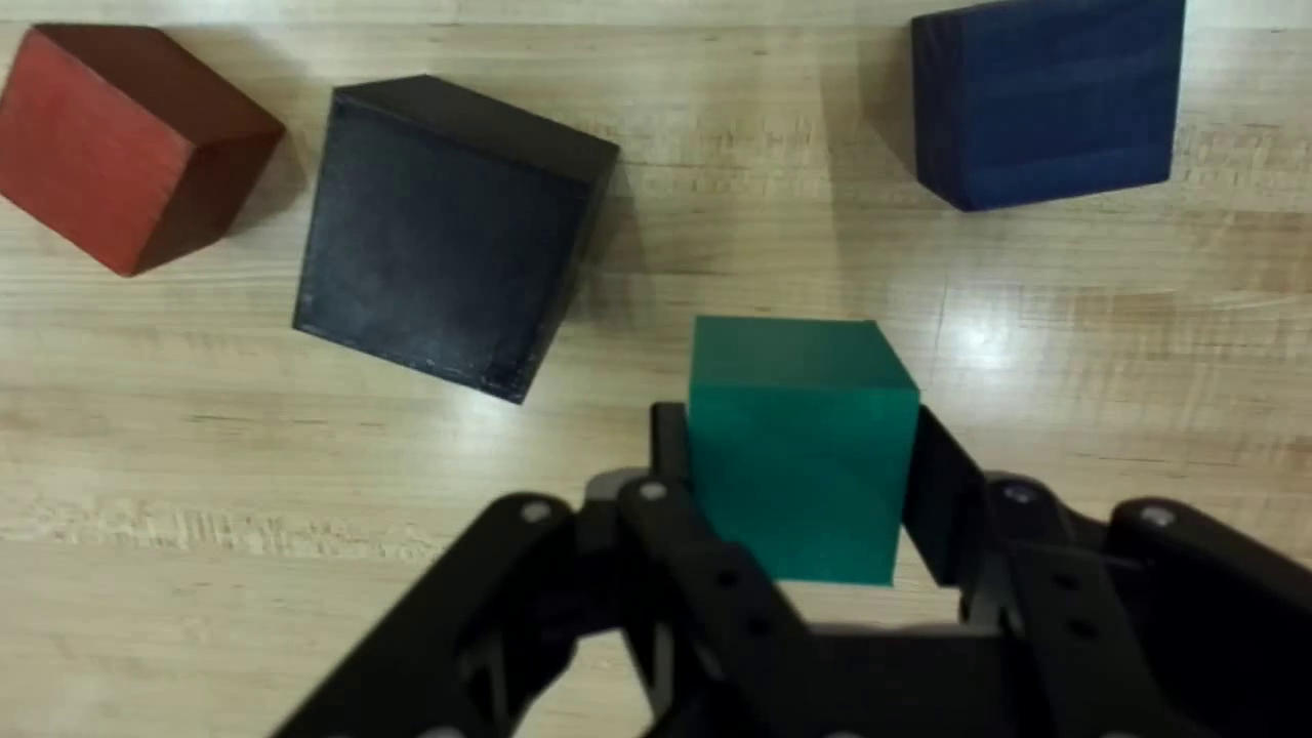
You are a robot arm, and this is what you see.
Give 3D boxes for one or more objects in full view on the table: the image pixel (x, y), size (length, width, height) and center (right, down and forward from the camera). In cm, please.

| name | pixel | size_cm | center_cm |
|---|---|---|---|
| black cube | [451, 226] | [6.7, 6.6, 7.0] | [-5.2, -4.3, 22.3] |

